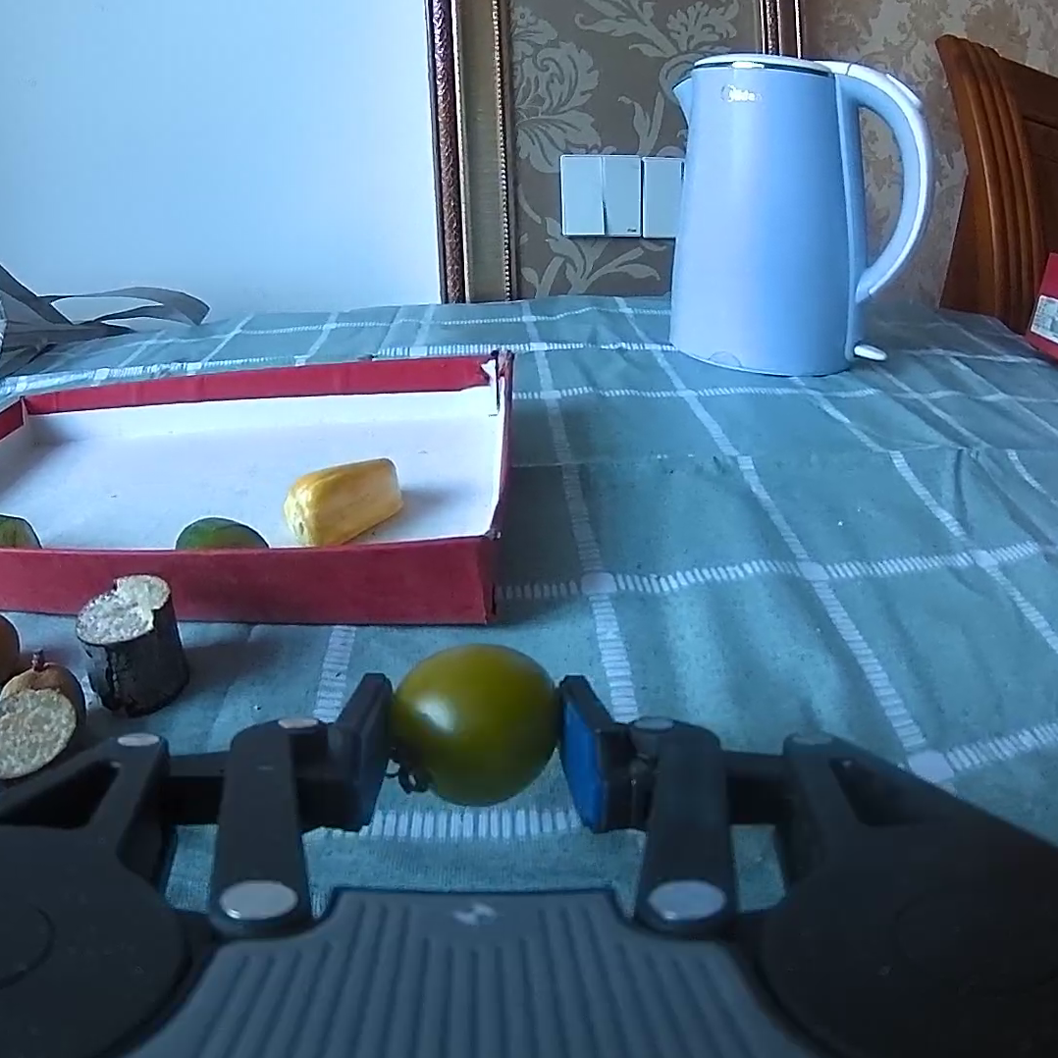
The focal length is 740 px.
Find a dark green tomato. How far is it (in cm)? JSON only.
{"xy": [477, 738], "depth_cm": 12.0}
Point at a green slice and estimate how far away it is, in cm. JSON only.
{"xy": [222, 537], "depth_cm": 25.0}
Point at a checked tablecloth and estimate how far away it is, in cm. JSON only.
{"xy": [845, 596], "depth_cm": 25.0}
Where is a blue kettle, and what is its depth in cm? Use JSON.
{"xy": [771, 218], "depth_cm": 44.6}
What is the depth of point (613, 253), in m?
0.747
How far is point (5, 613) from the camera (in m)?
0.259
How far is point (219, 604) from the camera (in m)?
0.245
